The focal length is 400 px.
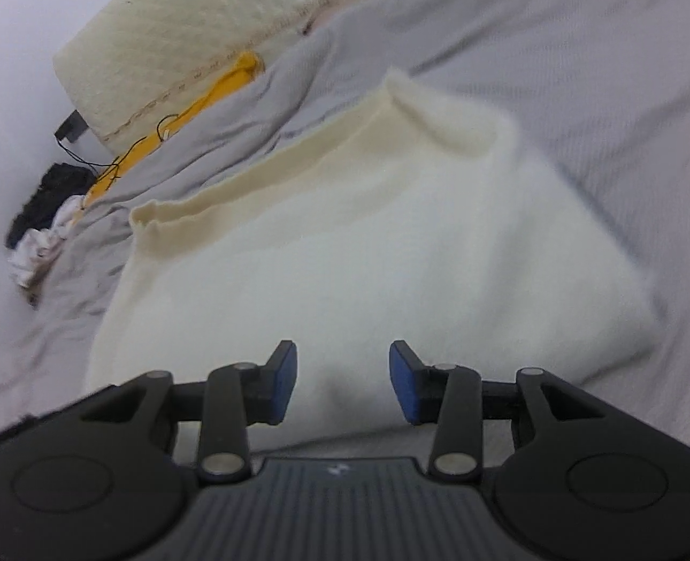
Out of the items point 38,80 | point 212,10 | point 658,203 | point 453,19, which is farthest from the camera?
point 38,80

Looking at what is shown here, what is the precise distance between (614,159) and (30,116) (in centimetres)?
172.0

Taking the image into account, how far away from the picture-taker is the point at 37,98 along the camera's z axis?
1021mm

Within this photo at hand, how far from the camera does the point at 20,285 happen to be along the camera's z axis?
1036 mm

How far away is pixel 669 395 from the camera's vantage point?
6.34 inches

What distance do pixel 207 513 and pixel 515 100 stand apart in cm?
49.4

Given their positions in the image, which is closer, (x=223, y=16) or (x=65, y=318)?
(x=65, y=318)

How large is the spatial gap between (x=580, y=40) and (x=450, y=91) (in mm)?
230

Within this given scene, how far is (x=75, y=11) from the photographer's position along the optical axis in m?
0.83

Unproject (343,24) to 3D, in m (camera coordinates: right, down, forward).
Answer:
(-0.003, -0.464, 0.617)

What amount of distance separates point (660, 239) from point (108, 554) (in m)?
0.32

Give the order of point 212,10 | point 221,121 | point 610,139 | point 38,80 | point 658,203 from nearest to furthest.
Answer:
point 658,203
point 610,139
point 221,121
point 212,10
point 38,80

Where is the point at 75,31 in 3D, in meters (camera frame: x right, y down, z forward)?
(-0.885, -0.795, 0.880)

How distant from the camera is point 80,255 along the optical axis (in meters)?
0.75

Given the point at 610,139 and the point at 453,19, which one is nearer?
the point at 610,139

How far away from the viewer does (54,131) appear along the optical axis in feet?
3.70

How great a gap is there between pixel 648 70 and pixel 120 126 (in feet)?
4.28

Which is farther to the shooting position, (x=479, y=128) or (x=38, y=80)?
(x=38, y=80)

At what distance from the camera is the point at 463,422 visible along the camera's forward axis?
7.0 centimetres

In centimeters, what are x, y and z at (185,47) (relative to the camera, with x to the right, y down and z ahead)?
(-43.5, -62.8, 88.3)

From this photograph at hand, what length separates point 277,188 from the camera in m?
0.40

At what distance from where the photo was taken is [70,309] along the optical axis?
607 mm

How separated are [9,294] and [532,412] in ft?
5.21
